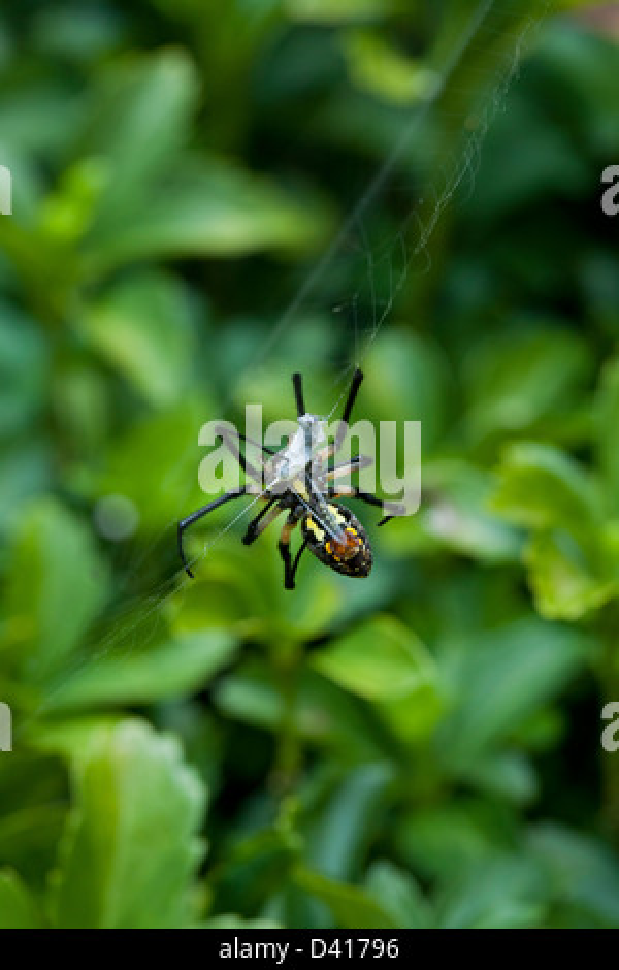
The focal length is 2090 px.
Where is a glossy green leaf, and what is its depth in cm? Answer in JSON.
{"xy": [131, 836], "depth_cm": 49.4}
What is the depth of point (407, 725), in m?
0.576
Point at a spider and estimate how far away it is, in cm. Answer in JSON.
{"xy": [304, 496], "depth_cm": 41.1}
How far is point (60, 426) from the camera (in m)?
0.711
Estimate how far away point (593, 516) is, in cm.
55.7
